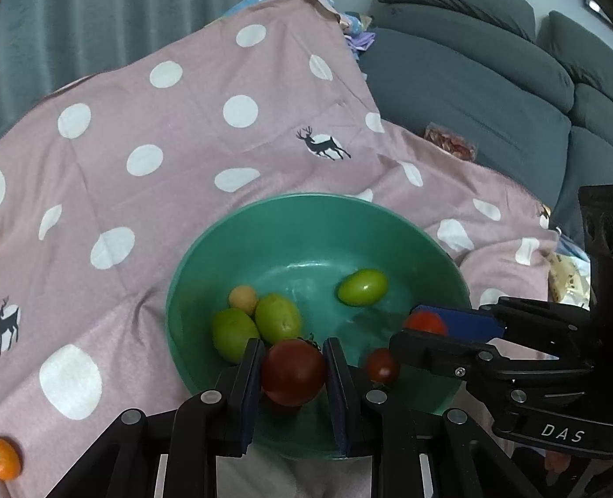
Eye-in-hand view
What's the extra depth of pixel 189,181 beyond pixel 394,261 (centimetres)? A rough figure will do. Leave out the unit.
13
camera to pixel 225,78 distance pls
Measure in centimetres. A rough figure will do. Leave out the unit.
45
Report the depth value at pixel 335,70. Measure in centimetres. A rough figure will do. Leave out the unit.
50
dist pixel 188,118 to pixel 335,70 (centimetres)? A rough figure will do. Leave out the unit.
32
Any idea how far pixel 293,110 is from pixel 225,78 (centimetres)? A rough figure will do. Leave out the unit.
15
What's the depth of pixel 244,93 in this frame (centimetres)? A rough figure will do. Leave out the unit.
46
